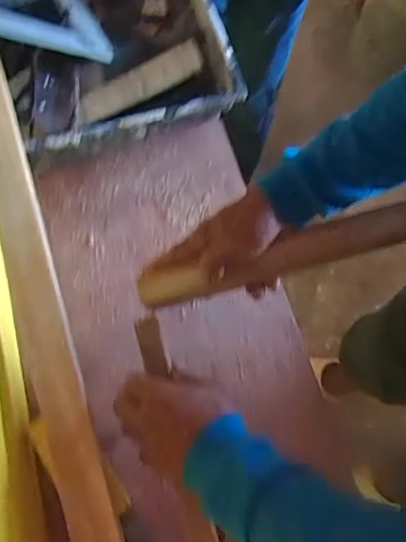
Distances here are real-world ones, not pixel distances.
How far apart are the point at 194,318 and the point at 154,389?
12.7 cm

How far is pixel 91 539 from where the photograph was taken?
1.353 ft

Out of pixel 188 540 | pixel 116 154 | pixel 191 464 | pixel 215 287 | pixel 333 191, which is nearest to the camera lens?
pixel 191 464

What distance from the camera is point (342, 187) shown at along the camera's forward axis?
16.01 inches

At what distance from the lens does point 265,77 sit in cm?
84.2

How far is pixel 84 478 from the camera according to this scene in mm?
422

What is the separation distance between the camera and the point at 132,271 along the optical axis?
54.4 cm

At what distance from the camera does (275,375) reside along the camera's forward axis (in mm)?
510

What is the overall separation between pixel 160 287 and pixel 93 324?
118 mm

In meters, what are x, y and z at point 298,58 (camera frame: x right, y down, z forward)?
(0.317, -0.705, 1.486)

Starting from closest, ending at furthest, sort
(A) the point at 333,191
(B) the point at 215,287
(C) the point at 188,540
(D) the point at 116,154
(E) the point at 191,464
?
(E) the point at 191,464, (A) the point at 333,191, (B) the point at 215,287, (C) the point at 188,540, (D) the point at 116,154

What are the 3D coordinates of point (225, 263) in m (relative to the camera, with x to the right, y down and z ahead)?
(0.022, -0.008, 0.429)

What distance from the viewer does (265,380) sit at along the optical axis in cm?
50.6

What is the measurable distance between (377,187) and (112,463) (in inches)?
14.76

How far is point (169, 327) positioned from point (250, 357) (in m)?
0.096

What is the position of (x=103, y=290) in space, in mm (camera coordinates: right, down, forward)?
(-114, 21, 542)

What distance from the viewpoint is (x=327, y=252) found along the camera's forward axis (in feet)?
1.442

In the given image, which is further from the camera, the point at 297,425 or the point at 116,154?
the point at 116,154

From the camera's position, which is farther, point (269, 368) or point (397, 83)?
point (269, 368)

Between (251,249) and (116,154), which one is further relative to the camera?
(116,154)

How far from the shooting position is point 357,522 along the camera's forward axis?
292mm

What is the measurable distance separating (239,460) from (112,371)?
0.204 metres

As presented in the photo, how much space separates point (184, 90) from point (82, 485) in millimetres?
434
